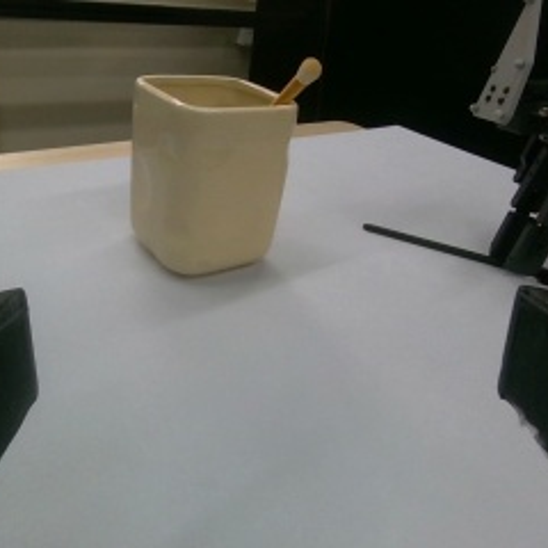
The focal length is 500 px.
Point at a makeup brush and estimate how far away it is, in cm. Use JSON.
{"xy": [309, 71], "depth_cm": 28.3}
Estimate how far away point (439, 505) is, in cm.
20.1
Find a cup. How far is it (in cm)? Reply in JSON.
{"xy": [211, 131], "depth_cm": 26.5}
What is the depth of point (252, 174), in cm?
29.4
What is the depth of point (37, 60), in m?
1.40
